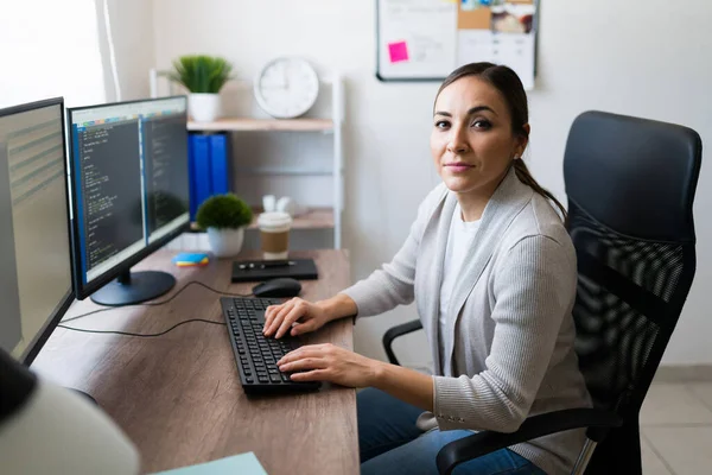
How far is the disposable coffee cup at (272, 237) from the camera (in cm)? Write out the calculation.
Edge pixels: (274, 211), (274, 259)
True span ~ 13.4 cm
Apparent span = 259 - 211 = 48 px
Focal length ~ 710 px
Distance = focal length * true span / apparent span = 710 * 13.4 / 48 = 198.2 cm
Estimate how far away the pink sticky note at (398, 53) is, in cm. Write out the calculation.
Edge pixels: (396, 41), (399, 62)
True span ~ 7.8 cm
Apparent span = sqrt((399 - 396)**2 + (62 - 41)**2) = 21 px
Distance = focal length * true span / apparent span = 710 * 7.8 / 21 = 263.7 cm
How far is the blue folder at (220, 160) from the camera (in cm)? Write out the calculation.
Edge pixels: (218, 133), (221, 194)
True span ~ 20.5 cm
Apparent span = sqrt((221 - 218)**2 + (194 - 133)**2) = 61 px
Distance = focal length * true span / apparent span = 710 * 20.5 / 61 = 238.6 cm
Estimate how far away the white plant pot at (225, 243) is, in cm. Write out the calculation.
Edge pixels: (207, 240), (243, 240)
True span ~ 10.2 cm
Apparent span = 243 - 207 = 36 px
Distance = focal length * true span / apparent span = 710 * 10.2 / 36 = 201.2 cm
